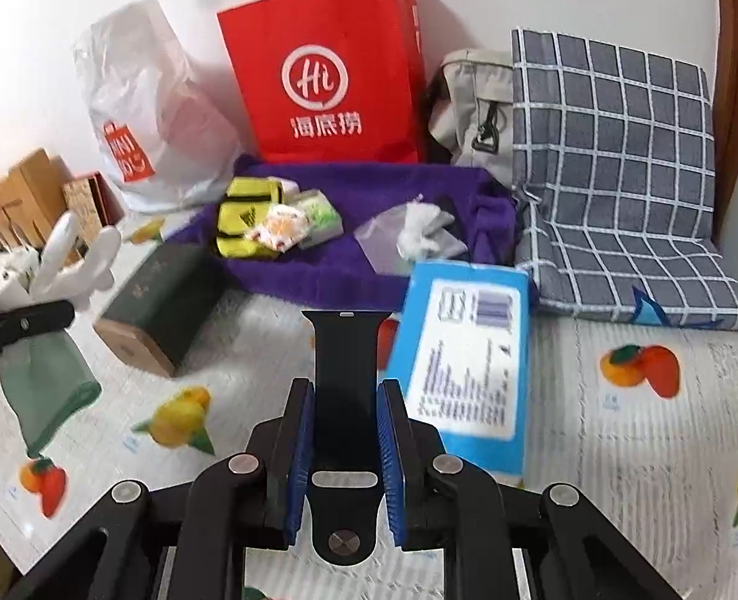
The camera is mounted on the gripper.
Pixel 288,10 vs the black watch strap at 345,367, which is nearer the lens?

The black watch strap at 345,367

does pixel 538,491 sit closer to the lens than pixel 157,518 does

No

In terms of distance to the camera, which is greater: pixel 150,415 or pixel 471,12?

Pixel 471,12

Tell me the distance between the camera and pixel 644,175.

33.0 cm

I want to know how far pixel 268,311 is from the camera.

36.0 cm

Could you work out the distance between pixel 288,10 and the black watch strap at 345,367?

42.8 cm

Pixel 157,518 and pixel 268,311: distance?

30.8 cm

